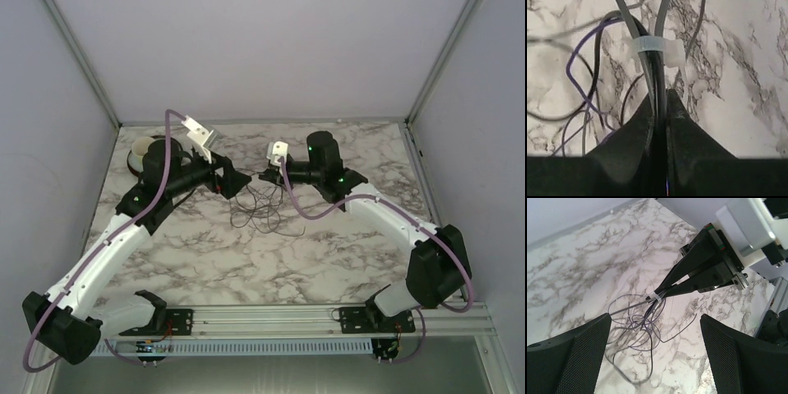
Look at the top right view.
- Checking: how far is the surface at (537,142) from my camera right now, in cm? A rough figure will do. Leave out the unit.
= 36
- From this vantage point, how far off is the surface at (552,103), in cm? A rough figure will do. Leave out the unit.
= 37
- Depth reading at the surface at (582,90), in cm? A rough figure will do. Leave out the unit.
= 38
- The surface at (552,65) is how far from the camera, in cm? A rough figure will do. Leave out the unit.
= 38
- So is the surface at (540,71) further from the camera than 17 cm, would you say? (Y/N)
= Y
